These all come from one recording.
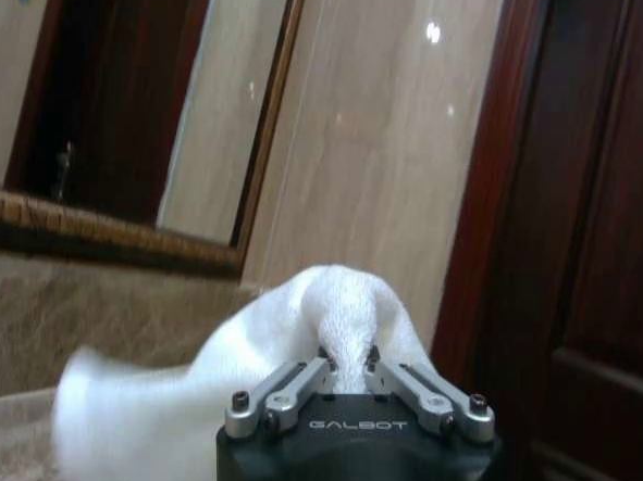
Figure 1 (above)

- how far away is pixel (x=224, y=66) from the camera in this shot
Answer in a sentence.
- The distance between the lens and pixel (x=224, y=66) is 91.3 cm.
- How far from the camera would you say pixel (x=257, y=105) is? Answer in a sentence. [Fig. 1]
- Pixel (x=257, y=105) lies at roughly 72.0 cm from the camera.
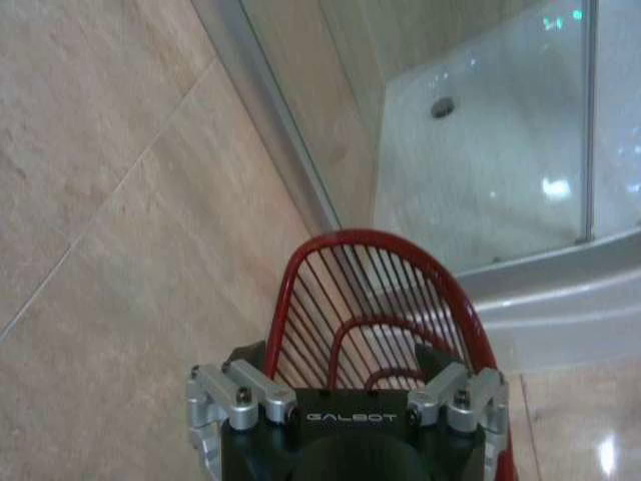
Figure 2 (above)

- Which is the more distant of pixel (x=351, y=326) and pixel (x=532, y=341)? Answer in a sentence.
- Of the pair pixel (x=351, y=326) and pixel (x=532, y=341), the one farther out is pixel (x=532, y=341).
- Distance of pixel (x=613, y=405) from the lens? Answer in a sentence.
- Relative to the camera, pixel (x=613, y=405) sits at a depth of 52.0 cm.
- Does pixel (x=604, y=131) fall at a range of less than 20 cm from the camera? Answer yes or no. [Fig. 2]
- no
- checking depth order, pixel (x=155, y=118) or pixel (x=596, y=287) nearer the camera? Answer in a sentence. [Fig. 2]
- Between pixel (x=155, y=118) and pixel (x=596, y=287), the one closer to the camera is pixel (x=155, y=118).
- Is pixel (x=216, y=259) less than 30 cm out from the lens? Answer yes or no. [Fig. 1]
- no
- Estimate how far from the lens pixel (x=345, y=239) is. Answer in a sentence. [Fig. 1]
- Relative to the camera, pixel (x=345, y=239) sits at a depth of 71.9 cm.
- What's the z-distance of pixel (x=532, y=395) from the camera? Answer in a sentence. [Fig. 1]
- From the lens, pixel (x=532, y=395) is about 63.1 cm away.
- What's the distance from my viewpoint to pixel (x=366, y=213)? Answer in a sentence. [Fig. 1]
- The distance from the camera to pixel (x=366, y=213) comes out to 70.8 cm.
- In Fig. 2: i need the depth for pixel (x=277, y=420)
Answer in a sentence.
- The depth of pixel (x=277, y=420) is 11.7 cm.
